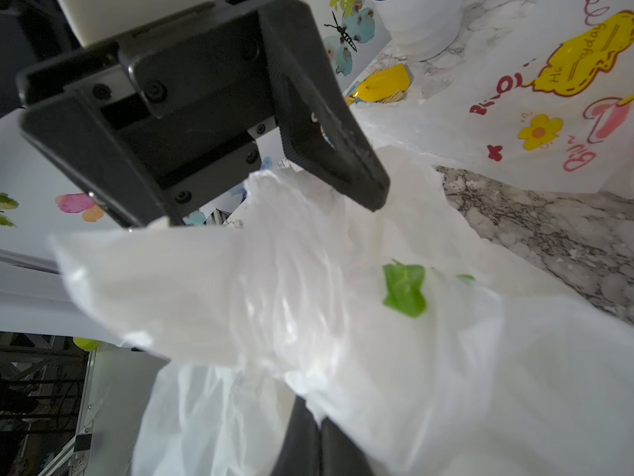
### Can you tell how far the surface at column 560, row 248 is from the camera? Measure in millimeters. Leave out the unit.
258

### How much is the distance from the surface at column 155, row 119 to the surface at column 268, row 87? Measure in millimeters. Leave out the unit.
49

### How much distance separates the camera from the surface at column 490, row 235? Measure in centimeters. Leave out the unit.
29.6

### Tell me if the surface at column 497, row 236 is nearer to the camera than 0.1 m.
no

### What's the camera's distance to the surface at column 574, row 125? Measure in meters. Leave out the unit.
0.236

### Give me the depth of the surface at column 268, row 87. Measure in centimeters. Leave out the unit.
11.7

